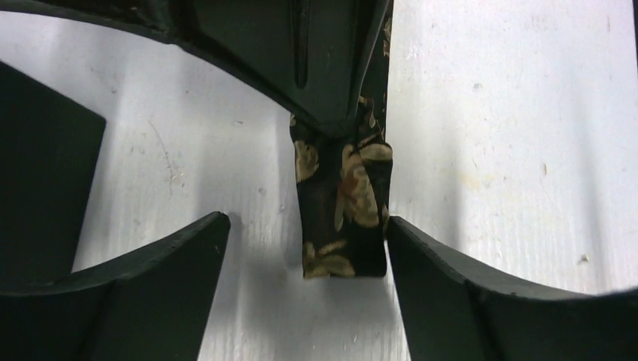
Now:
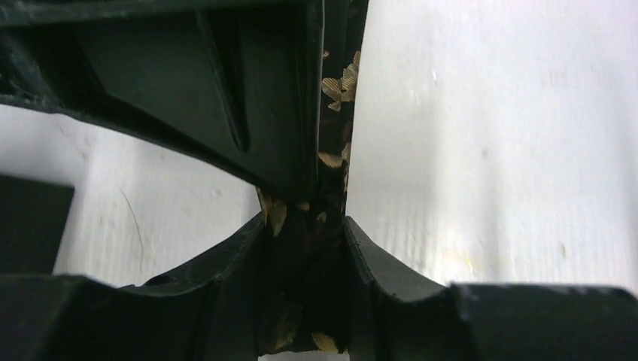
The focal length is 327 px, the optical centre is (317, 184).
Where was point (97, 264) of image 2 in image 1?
[130, 187]
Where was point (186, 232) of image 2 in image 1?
[212, 158]
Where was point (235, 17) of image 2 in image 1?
moved
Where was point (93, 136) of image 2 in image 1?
[122, 74]
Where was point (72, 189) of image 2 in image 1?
[104, 120]
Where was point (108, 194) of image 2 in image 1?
[138, 125]
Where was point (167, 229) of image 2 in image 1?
[194, 156]
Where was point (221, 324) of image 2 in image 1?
on the gripper
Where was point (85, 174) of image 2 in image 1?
[115, 107]
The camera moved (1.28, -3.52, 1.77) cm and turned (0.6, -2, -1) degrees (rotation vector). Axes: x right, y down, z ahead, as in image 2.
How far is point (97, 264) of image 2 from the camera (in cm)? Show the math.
Same point in image 1: (130, 187)
Lens distortion: small
Corrected for the turn = (130, 187) rotated by (-0.6, 2, 1) degrees = (145, 187)
Disparity in y = 187 - 264 = -77 px
Pixels from centre = 187 - 184 = 3 px
Depth = (focal length * move down - pixels from centre * move ahead) / disparity = (327 * (-3.52) - 3 * 1.77) / (-77) = (-1151.04 - 5.31) / (-77) = -1156.35 / (-77) = 15.0 cm
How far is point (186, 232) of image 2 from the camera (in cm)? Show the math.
Same point in image 1: (212, 158)
Lens distortion: small
Corrected for the turn = (212, 158) rotated by (-0.6, 2, 1) degrees = (225, 160)
Disparity in y = 160 - 232 = -72 px
Pixels from centre = 160 - 184 = -24 px
Depth = (focal length * move down - pixels from centre * move ahead) / disparity = (327 * (-3.52) - (-24) * 1.77) / (-72) = (-1151.04 - (-42.48)) / (-72) = -1108.56 / (-72) = 15.4 cm
